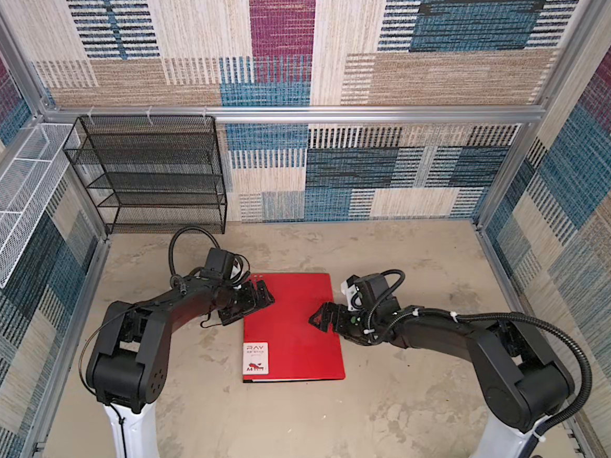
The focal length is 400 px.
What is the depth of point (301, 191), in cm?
118.9
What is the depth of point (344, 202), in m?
1.220
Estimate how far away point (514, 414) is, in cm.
49.4
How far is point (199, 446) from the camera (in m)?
0.832
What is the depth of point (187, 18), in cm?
80.8
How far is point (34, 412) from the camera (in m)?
0.920
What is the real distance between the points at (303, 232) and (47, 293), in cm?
71.0
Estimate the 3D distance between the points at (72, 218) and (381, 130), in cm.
88.3
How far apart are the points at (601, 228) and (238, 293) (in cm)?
76.7
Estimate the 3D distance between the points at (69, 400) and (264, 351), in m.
0.455
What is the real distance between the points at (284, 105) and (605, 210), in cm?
72.1
